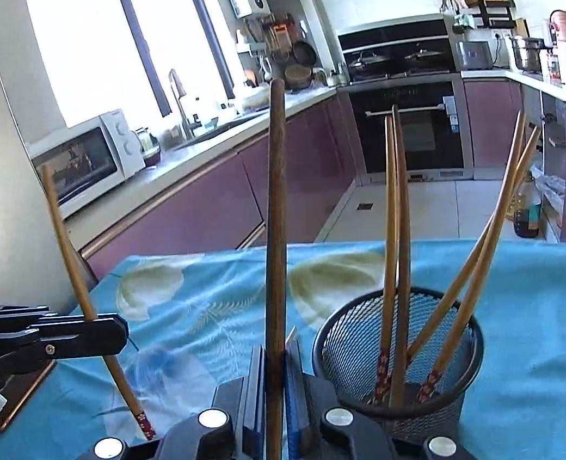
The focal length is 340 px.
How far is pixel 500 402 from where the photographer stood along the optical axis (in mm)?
184

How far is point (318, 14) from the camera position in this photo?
2482 millimetres

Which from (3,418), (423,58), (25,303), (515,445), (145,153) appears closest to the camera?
(515,445)

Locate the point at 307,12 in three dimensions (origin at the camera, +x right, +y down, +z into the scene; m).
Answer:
(0.231, -1.942, 2.502)

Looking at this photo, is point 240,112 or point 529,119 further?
point 240,112

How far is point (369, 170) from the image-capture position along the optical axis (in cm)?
254.6

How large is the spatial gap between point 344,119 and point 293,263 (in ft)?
7.305

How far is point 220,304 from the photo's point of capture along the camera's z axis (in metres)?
0.394

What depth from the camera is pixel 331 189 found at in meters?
2.183

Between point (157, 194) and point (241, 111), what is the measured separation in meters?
1.429

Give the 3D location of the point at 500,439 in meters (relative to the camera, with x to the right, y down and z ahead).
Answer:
(0.153, 0.136, 0.159)

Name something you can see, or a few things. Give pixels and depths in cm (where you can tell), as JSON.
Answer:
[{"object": "oven", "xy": [410, 129], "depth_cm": 225.3}, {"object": "black mesh cup", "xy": [426, 420]}, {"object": "darker brown chopstick", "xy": [277, 221]}]

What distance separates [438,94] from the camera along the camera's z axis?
2.019 metres

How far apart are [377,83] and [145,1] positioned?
1.681m

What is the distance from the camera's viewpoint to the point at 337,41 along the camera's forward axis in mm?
2527

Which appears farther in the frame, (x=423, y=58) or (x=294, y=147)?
(x=423, y=58)

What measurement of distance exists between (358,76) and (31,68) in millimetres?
2175

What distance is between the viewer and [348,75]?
2.497 m
